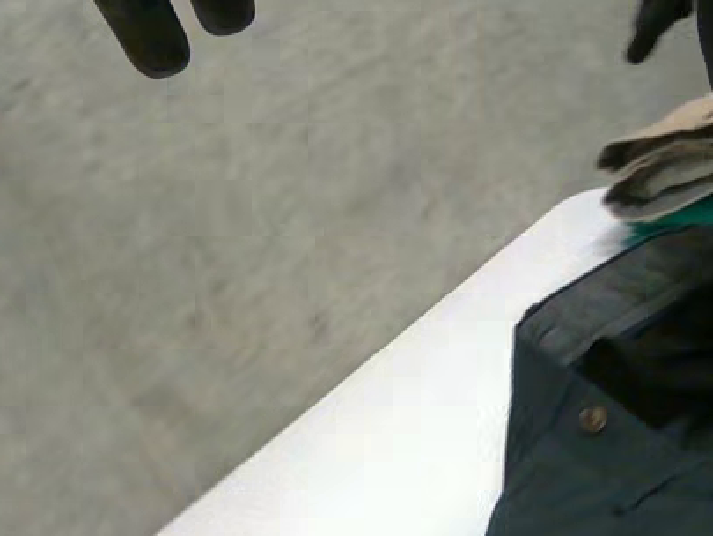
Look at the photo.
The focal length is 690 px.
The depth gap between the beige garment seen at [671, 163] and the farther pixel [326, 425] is 0.111m.
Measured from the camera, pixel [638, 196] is 0.649m away.
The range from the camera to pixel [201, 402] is 0.730m.
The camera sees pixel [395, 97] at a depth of 0.857m.
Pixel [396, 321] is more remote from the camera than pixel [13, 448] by 0.198m.
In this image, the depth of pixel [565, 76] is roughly 1.009m.
